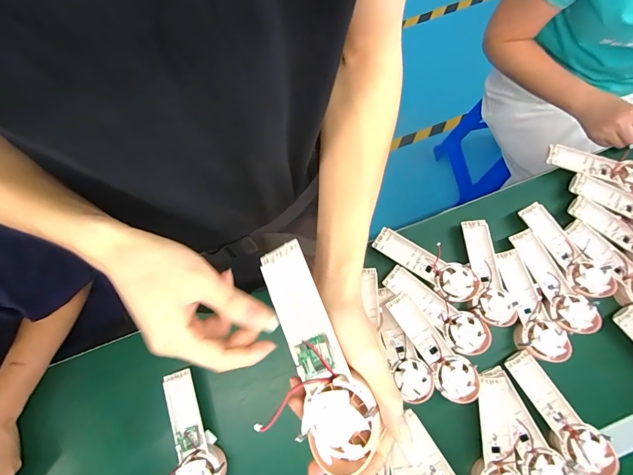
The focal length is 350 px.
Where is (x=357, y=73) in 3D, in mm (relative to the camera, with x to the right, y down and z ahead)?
(36, -147, 313)

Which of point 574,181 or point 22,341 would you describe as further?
point 574,181

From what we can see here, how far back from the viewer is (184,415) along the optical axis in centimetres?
51.4

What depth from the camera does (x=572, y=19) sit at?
0.674 m

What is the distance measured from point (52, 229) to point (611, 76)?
3.395ft

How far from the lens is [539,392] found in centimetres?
53.5

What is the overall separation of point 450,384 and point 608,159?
0.494 m

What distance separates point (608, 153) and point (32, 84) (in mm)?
817

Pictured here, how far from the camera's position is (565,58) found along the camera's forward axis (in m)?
0.754

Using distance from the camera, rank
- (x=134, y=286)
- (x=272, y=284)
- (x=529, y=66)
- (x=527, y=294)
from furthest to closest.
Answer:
(x=529, y=66) → (x=527, y=294) → (x=272, y=284) → (x=134, y=286)

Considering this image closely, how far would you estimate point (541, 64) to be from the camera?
2.260 ft

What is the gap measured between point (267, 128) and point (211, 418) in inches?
19.72

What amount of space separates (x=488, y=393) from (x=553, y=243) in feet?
0.909

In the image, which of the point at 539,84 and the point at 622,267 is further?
the point at 539,84

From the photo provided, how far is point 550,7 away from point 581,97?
17.3 cm

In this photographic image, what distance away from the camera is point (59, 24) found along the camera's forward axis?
159 mm

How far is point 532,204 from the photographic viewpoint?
1.995ft

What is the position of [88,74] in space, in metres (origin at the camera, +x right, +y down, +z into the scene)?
(-0.118, -0.084, 0.181)

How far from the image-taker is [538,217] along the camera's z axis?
0.607 metres

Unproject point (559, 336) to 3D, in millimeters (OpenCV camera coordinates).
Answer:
(364, 148, 528)

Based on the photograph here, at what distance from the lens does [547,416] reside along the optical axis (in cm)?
52.3

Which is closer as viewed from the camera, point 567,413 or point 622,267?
point 567,413

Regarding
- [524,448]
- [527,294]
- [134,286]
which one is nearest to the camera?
[134,286]
